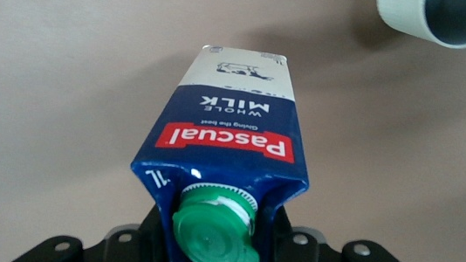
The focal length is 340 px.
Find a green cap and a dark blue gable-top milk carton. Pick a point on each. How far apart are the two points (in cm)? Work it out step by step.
Green cap: at (215, 217), depth ≈ 11.7 cm
Dark blue gable-top milk carton: at (218, 162), depth ≈ 12.3 cm
Gap in the image plane ≈ 1.8 cm
Depth gap = 12.3 - 11.7 = 0.6 cm
Straight-line distance = sqrt(gap in the image plane^2 + depth gap^2) = sqrt(1.8^2 + 0.6^2) = 1.9 cm
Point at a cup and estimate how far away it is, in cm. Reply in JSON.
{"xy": [449, 1], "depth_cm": 37.5}
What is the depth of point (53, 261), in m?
0.100
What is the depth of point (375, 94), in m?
0.423
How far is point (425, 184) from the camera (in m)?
0.470
